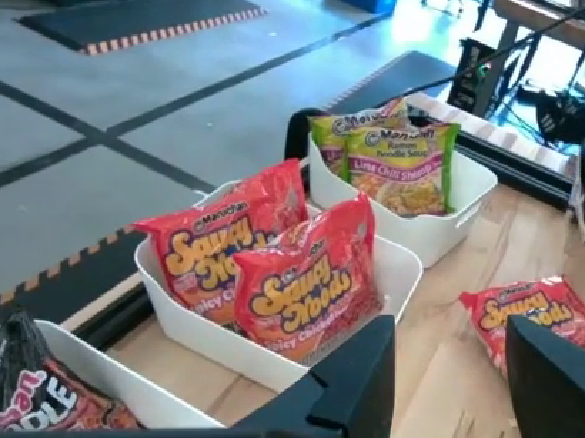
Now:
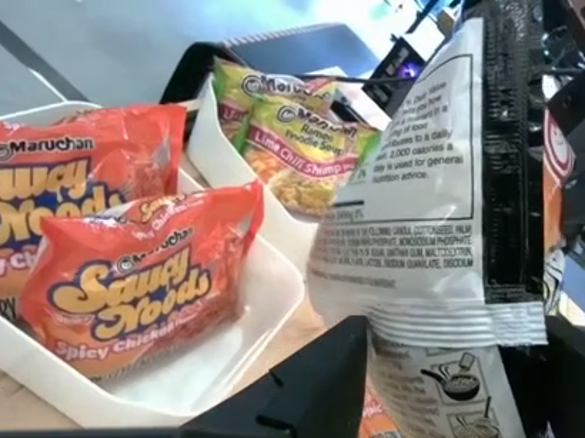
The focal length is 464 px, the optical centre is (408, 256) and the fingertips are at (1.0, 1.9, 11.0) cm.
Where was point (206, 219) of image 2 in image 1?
[332, 229]
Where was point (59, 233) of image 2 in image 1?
[244, 262]
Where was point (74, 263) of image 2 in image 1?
[258, 280]
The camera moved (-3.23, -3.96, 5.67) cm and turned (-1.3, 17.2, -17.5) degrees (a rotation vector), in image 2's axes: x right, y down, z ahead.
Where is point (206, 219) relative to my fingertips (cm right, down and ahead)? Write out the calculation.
In image 1: (332, 229)
Lens distortion: small
With the camera's turn undone = (332, 229) rotated by (1.3, -17.2, 17.5) degrees = (194, 169)
Shift in y = 169 − 219 = -50 px
Pixels from centre = 169 − 256 = -87 px
Depth = (focal length × move down − pixels from centre × move ahead) / shift = (464 × (-3.96) − (-87) × 5.67) / (-50) = (-1837.44 − (-493.29)) / (-50) = -1344.15 / (-50) = 26.9 cm
Right of the camera = (x − centre x) × depth / focal length = (206 − 408) × 26.9 / 464 = -11.7 cm
Down from the camera = (y − centre y) × depth / focal length = (219 − 256) × 26.9 / 464 = -2.1 cm
Offset = (right, down, depth) − fingertips = (-11.7, -2.1, 26.9) − (1.0, 1.9, 11.0) = (-12.7, -4.0, 15.9) cm
If I closed now, would that point be between the fingertips? no
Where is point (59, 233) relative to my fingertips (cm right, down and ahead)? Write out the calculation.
In image 1: (244, 262)
Lens distortion: small
With the camera's turn undone = (244, 262) rotated by (1.3, -17.2, 17.5) degrees = (74, 170)
Shift in y = 170 − 233 = -63 px
Pixels from centre = 170 − 256 = -86 px
Depth = (focal length × move down − pixels from centre × move ahead) / shift = (464 × (-3.96) − (-86) × 5.67) / (-63) = (-1837.44 − (-487.62)) / (-63) = -1349.82 / (-63) = 21.4 cm
Right of the camera ≈ -16.3 cm
Down from the camera ≈ -1.1 cm
Offset = (right, down, depth) − fingertips = (-16.3, -1.1, 21.4) − (1.0, 1.9, 11.0) = (-17.3, -3.0, 10.4) cm
If I closed now, would that point be between the fingertips? no
